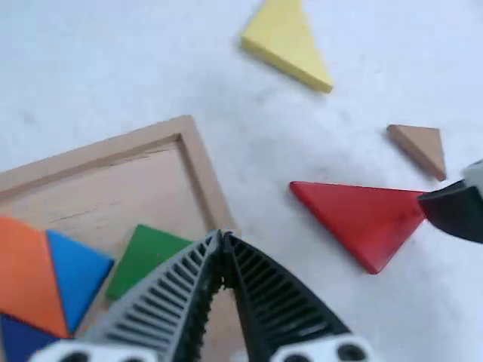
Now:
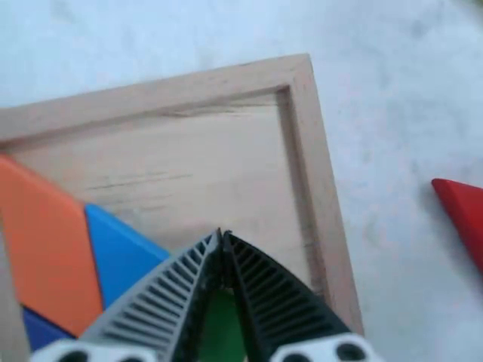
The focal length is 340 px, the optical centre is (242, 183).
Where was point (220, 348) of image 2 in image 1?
hidden
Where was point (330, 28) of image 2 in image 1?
[205, 103]
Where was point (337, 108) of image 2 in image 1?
[217, 148]
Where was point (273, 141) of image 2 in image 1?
[176, 171]
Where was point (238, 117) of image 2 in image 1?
[151, 159]
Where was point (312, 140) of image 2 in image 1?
[203, 168]
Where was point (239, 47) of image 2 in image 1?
[148, 118]
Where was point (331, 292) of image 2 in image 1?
hidden
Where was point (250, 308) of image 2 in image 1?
on the gripper
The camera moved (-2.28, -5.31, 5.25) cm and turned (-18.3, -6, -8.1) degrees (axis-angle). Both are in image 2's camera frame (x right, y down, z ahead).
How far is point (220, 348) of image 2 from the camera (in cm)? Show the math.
In image 1: hidden, so can't triangulate
Depth ≈ 11.9 cm
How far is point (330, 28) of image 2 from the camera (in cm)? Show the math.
In image 1: (205, 103)
Lens distortion: small
With the camera's turn undone = (205, 103) rotated by (18.3, 6, 8.1) degrees = (260, -27)
Parallax in x = 260 - 330 = -70 px
Pixels from centre = 260 - 242 = 18 px
Depth = (focal length * move right - pixels from centre * move ahead) / parallax = (340 * (-2.28) - 18 * 5.25) / (-70) = (-775.2 - 94.5) / (-70) = -869.7 / (-70) = 12.4 cm
